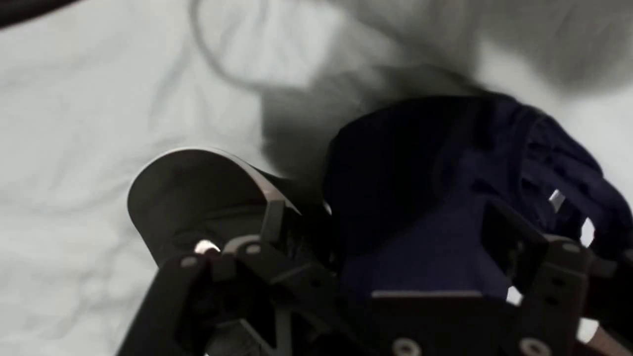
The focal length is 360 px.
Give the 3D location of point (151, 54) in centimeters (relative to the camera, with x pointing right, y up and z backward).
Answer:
(-12.3, 9.2, -26.7)

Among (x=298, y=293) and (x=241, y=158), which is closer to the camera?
(x=298, y=293)

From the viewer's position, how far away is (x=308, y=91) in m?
0.28

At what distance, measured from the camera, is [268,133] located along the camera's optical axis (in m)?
0.29

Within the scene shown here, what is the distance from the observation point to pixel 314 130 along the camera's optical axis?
29.1 cm

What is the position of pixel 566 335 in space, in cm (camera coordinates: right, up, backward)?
(5.0, -3.1, -7.3)

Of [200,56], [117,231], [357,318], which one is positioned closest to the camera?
[357,318]

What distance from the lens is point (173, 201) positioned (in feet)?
0.90

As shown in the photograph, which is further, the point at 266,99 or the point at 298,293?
the point at 266,99

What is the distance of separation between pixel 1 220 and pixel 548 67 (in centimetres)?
45.7

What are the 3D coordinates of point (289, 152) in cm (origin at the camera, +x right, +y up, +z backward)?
(-2.4, 2.2, -29.6)

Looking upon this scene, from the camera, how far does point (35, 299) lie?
0.32 meters

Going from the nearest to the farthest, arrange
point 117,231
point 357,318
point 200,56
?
1. point 357,318
2. point 200,56
3. point 117,231

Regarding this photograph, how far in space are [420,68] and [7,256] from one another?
0.38 meters

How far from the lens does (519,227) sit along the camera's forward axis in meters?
0.13

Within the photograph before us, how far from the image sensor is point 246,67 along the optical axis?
0.27m

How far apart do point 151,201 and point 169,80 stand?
0.306 feet

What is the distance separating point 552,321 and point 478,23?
9.95 inches

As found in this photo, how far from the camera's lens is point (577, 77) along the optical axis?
286 millimetres

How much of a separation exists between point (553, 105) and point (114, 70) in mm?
341

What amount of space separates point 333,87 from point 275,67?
0.05 meters

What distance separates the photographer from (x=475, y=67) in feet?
0.92

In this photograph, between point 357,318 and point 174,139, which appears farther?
point 174,139
